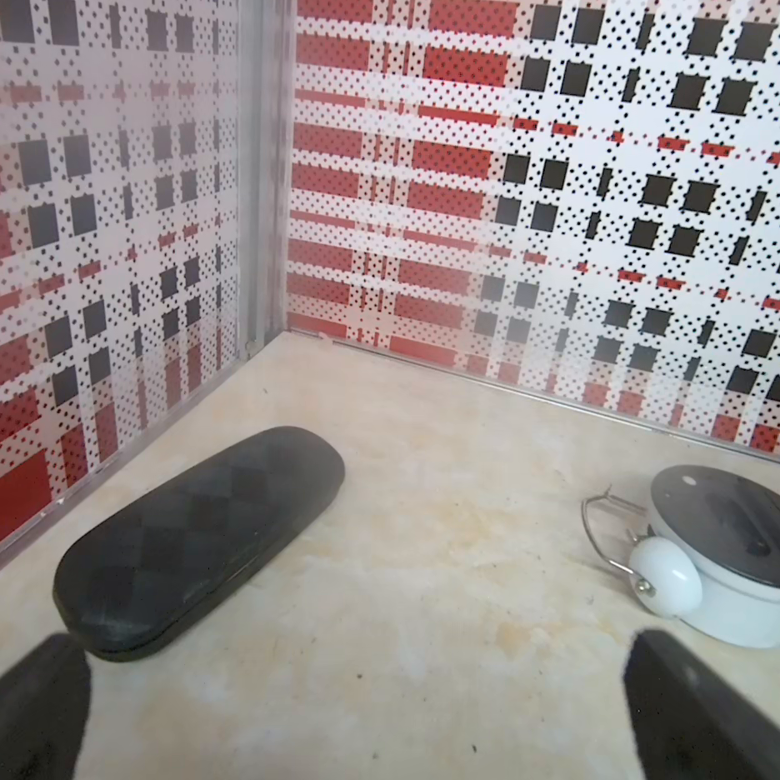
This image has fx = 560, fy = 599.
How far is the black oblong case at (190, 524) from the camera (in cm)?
27.3
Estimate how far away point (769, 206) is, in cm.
42.4
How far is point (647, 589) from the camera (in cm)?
28.1
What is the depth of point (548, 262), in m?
0.494
